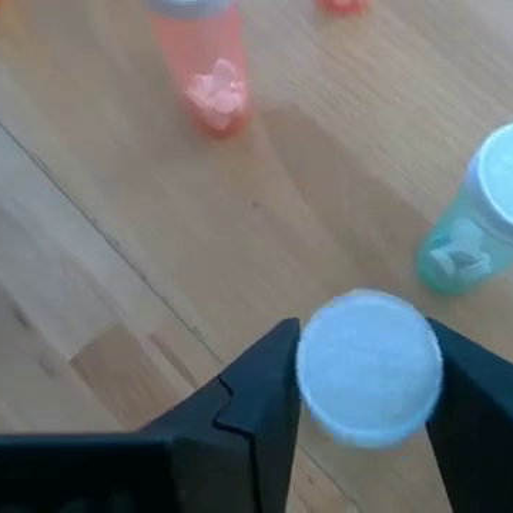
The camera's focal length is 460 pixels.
Input: Say the move that gets the fingers lined up with the pink bottle at column 201, row 64. Measure in centimetres. No need to be exact.
Output: 5 cm left, then 6 cm up
Input: How far off is the white-capped bottle at column 369, row 362 from the hand's fingertips in centimetres? No need to be exact.
Output: ~3 cm
Input: How far ahead of your fingertips is the pink bottle at column 201, row 64, counting only the way the gripper faces in centimetres? No need to be exact.
Output: ~5 cm
